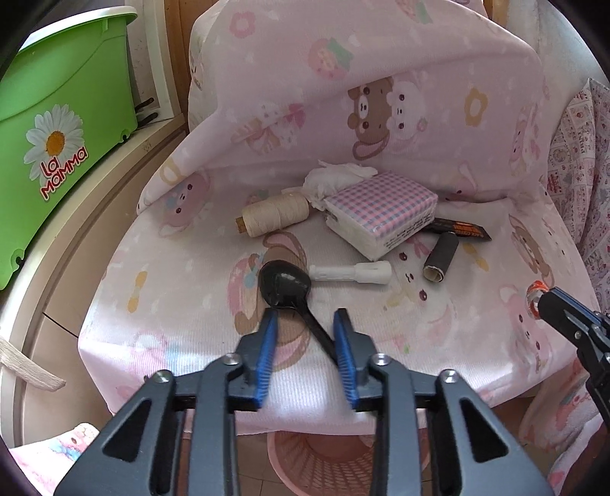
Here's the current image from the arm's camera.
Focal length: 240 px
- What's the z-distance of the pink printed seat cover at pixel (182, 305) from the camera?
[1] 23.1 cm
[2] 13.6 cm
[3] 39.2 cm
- [2]
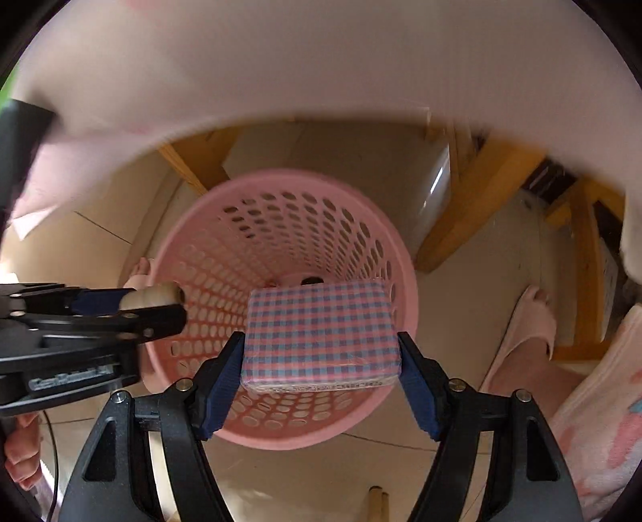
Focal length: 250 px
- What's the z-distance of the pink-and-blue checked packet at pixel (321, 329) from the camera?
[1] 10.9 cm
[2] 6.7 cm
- [1]
